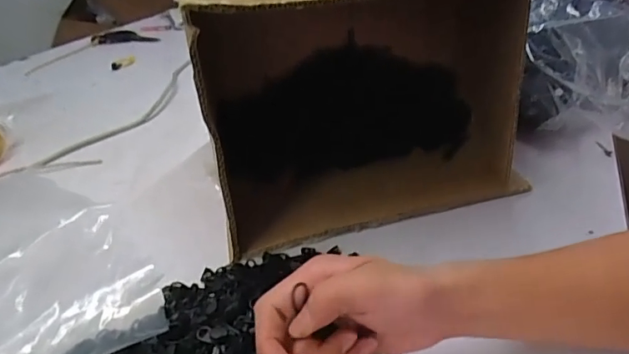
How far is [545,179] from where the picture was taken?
1.840ft

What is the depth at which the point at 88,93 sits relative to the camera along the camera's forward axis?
37.45 inches

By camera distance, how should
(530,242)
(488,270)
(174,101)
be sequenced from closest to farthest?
(488,270) → (530,242) → (174,101)

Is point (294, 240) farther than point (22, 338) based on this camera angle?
Yes

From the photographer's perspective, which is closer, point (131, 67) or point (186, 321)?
point (186, 321)

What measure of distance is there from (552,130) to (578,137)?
0.125 ft

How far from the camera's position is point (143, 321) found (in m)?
0.427

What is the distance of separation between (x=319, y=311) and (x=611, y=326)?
0.198 m

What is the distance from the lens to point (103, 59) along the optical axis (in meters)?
1.046

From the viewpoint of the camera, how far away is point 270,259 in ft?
1.534

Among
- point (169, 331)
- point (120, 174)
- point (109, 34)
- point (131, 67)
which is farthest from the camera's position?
point (109, 34)

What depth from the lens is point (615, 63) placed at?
2.130 feet

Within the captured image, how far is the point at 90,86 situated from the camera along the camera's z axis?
3.189 feet

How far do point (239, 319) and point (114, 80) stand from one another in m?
0.769

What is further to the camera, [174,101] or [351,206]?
[174,101]

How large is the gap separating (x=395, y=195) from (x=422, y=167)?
0.243ft

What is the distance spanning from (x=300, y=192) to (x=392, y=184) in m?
0.115

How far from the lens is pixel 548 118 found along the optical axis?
59.5 centimetres

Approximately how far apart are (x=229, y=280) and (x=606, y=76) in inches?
24.20

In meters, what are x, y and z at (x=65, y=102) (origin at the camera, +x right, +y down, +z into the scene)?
(-0.442, -0.138, 0.899)

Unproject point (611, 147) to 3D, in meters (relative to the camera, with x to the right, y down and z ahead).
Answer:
(0.389, -0.038, 0.571)

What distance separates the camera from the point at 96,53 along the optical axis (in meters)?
1.092

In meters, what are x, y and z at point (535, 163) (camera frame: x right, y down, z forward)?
(0.285, -0.017, 0.574)
